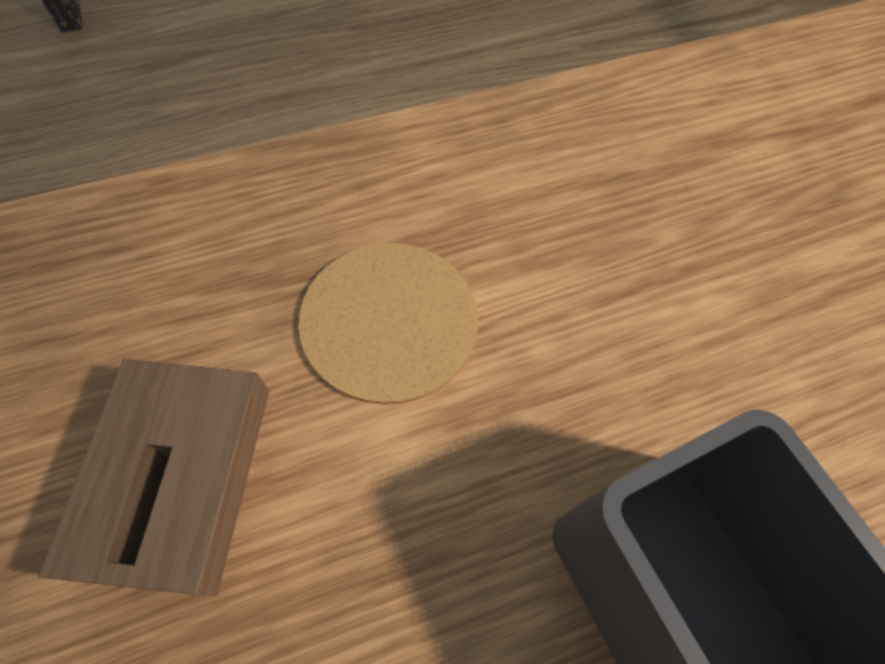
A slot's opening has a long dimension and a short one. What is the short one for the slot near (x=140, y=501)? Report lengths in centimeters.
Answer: 1.2
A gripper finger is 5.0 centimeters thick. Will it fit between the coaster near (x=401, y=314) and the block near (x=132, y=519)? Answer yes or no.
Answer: no
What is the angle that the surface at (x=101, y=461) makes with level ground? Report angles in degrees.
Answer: 0
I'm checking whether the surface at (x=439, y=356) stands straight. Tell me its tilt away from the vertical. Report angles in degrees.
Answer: 90
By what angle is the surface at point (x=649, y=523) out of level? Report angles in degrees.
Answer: 0
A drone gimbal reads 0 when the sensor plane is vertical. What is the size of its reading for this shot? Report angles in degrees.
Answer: 63
